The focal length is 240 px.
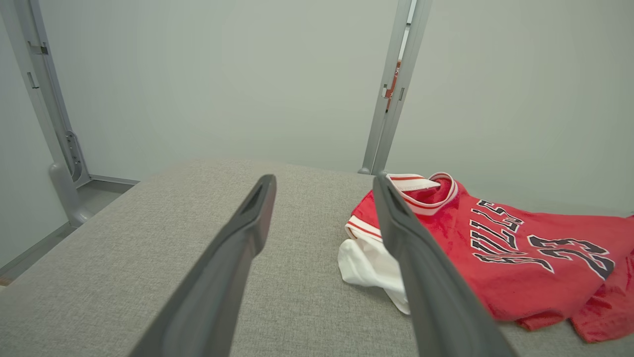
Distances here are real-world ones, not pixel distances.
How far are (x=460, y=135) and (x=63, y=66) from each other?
1219 mm

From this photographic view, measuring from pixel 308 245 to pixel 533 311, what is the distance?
21.8 cm

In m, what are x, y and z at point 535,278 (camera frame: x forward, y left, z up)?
(0.221, -0.208, -0.103)

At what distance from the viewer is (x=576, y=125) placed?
2.243 feet

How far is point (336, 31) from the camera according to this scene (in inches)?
24.62

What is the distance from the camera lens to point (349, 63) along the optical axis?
0.657 metres

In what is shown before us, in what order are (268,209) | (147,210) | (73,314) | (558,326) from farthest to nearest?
1. (147,210)
2. (558,326)
3. (73,314)
4. (268,209)

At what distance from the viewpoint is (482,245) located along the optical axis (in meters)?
0.287

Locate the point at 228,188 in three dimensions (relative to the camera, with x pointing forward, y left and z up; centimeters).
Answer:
(37.1, 13.5, -2.8)

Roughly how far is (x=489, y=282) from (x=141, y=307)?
0.309m

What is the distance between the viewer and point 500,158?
2.449ft

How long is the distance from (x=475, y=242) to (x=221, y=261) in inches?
12.50

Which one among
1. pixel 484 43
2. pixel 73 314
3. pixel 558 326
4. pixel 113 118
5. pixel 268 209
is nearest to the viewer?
pixel 268 209

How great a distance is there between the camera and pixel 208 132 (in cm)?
76.6

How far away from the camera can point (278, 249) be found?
27.0 centimetres

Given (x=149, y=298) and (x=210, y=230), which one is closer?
(x=149, y=298)

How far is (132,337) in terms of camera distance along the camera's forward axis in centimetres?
18.2

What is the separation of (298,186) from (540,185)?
2.814ft

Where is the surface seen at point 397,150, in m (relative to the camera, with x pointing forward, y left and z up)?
(0.759, -0.256, 0.063)

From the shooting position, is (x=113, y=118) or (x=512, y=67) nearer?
(x=512, y=67)

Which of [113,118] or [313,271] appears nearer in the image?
[313,271]

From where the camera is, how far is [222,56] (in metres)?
0.665
